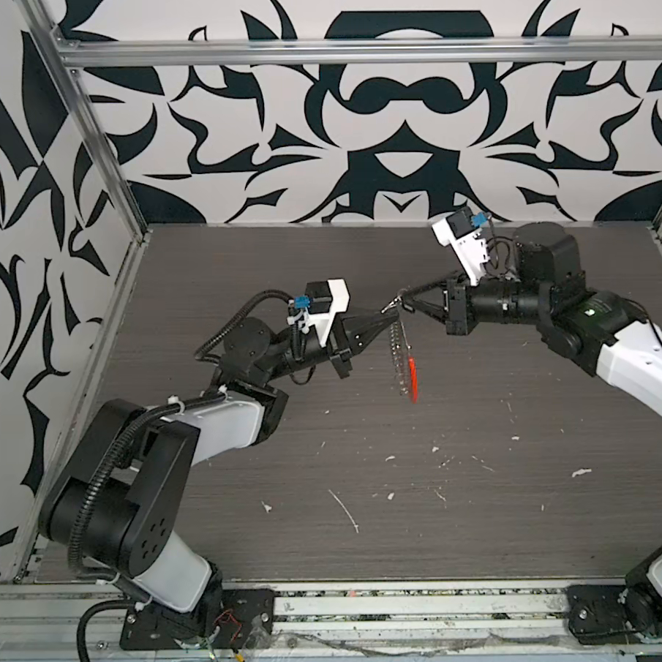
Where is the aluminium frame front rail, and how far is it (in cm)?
(344, 621), 76.5 cm
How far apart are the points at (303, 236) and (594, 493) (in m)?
0.778
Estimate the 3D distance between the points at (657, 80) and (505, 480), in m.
0.769
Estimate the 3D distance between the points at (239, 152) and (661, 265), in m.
0.936
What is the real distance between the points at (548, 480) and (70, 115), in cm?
106.1
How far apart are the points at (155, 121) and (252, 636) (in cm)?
90.1
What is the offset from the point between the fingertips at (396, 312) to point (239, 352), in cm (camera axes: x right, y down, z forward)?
-18.7, 4.2, -9.9
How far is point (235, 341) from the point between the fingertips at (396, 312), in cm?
21.7
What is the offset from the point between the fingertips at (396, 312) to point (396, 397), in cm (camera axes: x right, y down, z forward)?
0.7, 16.2, 22.5
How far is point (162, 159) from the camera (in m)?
1.157
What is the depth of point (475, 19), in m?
0.941
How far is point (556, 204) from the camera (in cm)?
126.0
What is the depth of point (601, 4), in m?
0.917
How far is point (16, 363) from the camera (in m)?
0.874
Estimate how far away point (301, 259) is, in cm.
124.0
